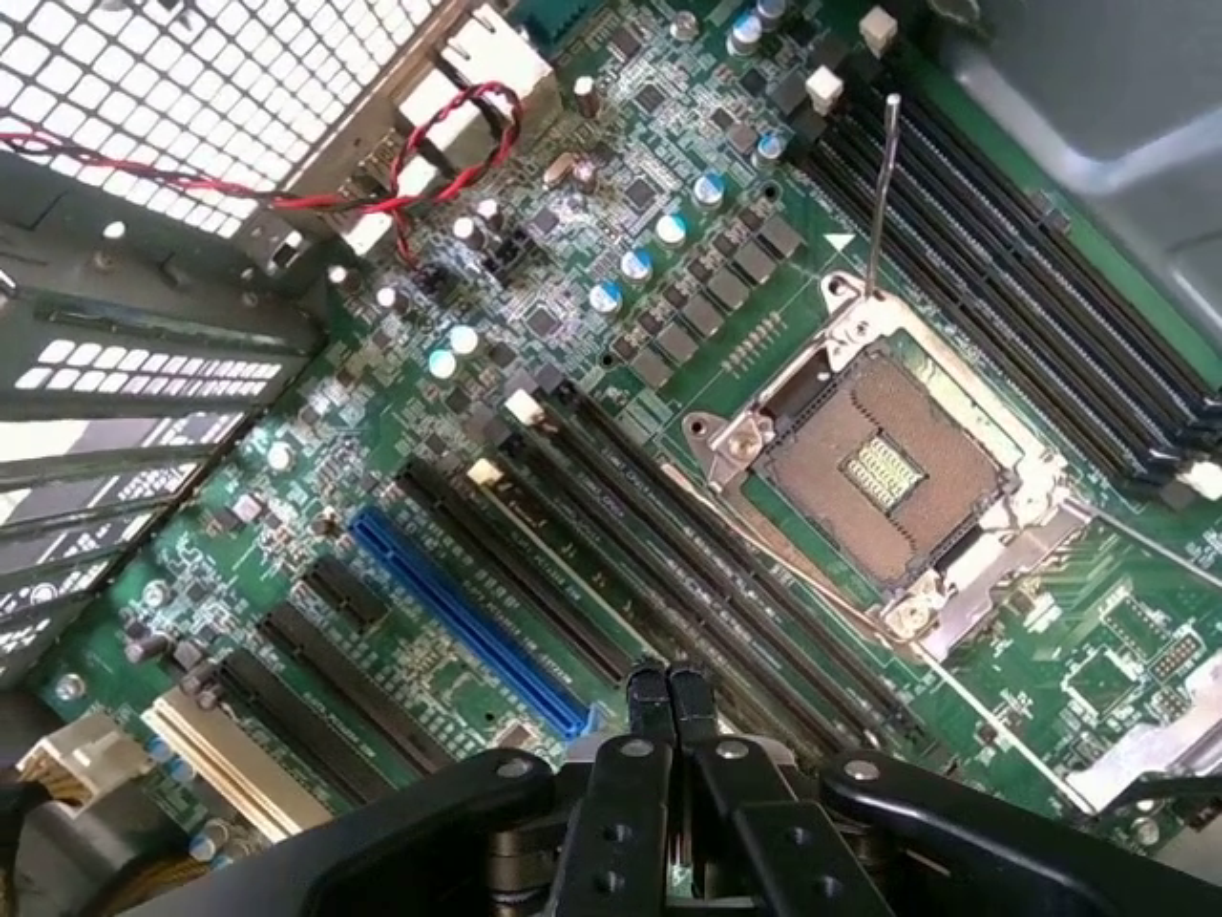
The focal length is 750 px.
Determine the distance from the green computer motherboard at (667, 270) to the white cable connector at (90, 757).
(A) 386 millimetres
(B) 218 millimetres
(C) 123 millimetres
B
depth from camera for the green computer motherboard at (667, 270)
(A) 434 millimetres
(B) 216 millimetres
B
